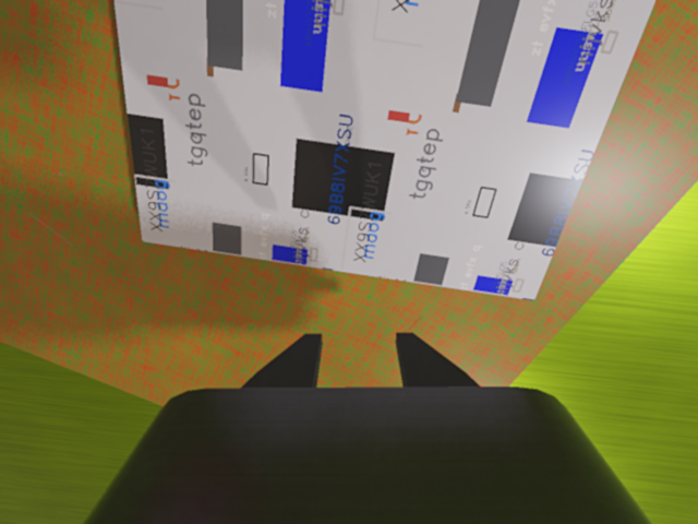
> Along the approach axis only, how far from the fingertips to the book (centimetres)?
3.2
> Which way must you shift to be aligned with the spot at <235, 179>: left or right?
left
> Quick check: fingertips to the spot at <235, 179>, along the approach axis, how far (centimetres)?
3.5
